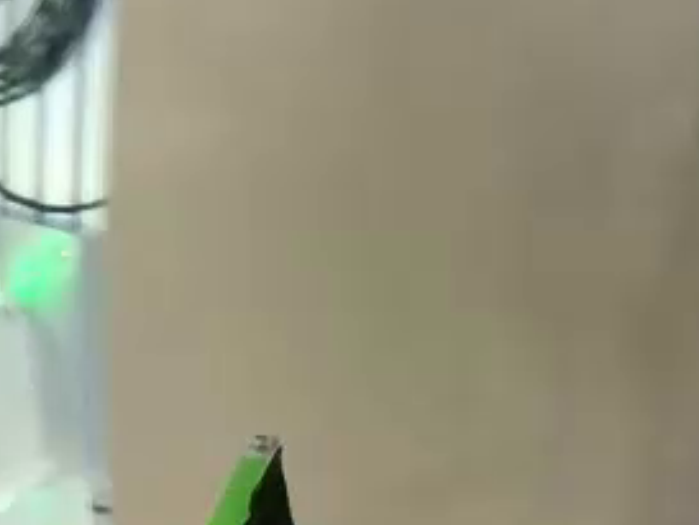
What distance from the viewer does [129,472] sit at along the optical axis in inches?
15.71

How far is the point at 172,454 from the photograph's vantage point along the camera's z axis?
38.8cm

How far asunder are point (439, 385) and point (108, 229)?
145 millimetres

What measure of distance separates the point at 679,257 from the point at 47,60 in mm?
393

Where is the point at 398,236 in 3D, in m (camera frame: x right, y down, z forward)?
(0.017, -0.009, 0.329)

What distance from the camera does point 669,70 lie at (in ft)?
0.924

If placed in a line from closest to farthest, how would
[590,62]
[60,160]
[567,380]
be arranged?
[590,62]
[567,380]
[60,160]

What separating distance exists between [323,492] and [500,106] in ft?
0.553

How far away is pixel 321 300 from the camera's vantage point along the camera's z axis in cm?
34.5

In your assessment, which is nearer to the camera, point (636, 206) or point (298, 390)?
point (636, 206)

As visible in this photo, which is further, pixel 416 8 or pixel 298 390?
pixel 298 390

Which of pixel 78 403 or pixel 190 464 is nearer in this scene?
pixel 190 464

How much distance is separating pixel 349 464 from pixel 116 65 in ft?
0.590

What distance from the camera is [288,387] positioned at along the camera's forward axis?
0.360 metres

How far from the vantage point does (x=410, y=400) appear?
1.124 feet

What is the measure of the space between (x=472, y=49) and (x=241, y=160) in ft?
0.315

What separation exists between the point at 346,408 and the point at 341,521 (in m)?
0.051

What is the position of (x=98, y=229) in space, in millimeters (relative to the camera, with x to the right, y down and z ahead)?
(-153, -19, 554)

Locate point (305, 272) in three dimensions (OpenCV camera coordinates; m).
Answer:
(-0.016, 0.004, 0.345)

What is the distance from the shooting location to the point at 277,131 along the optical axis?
13.23 inches

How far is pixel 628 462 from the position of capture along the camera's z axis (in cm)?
31.8

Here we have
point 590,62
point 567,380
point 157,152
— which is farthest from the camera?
point 157,152

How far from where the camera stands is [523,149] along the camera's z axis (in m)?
0.305
